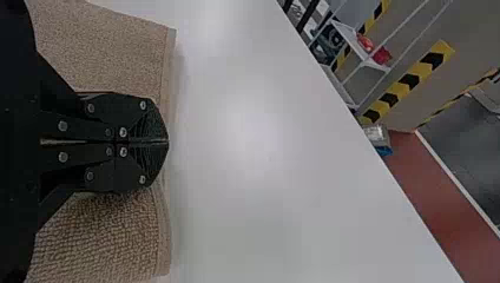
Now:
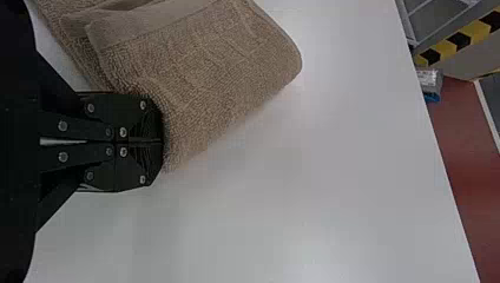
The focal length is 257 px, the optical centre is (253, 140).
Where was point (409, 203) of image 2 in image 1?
[382, 246]
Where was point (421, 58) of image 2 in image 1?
[365, 118]
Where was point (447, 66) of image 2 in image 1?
[388, 121]
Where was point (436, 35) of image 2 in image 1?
[370, 98]
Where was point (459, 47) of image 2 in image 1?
[391, 104]
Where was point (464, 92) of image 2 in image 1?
[410, 143]
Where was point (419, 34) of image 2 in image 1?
[356, 97]
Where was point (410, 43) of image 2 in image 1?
[351, 107]
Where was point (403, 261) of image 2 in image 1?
out of view
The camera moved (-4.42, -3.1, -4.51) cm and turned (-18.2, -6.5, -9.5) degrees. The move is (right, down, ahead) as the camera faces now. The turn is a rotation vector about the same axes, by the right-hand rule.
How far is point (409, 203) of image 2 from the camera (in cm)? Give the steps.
In image 1: (382, 246)
Lens distortion: small
Without the rotation = (382, 246) rotated by (18.2, 6.5, 9.5) degrees = (395, 184)
Parallax in y = 184 - 203 = -19 px
Pixels from centre = 184 - 140 = 44 px
Depth = (focal length * move down - pixels from centre * move ahead) / parallax = (257 * (-3.1) - 44 * (-4.51)) / (-19) = (-796.7 - (-198.44)) / (-19) = -598.26 / (-19) = 31.5 cm
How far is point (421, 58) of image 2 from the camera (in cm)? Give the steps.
In image 1: (365, 118)
Lens distortion: small
Without the rotation = (365, 118) rotated by (18.2, 6.5, 9.5) degrees = (421, 52)
Parallax in y = 52 - 58 = -6 px, too small to triangulate
Estimated depth ~ 195.2 cm
